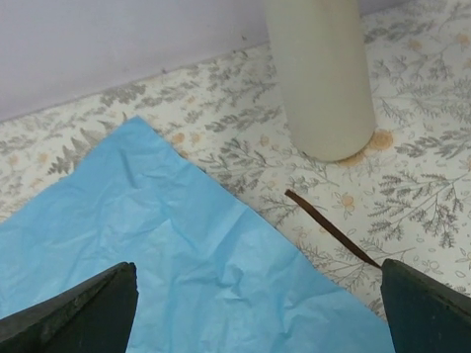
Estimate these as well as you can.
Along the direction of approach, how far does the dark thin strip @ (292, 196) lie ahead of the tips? 244 mm forward.
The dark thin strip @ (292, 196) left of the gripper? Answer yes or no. no
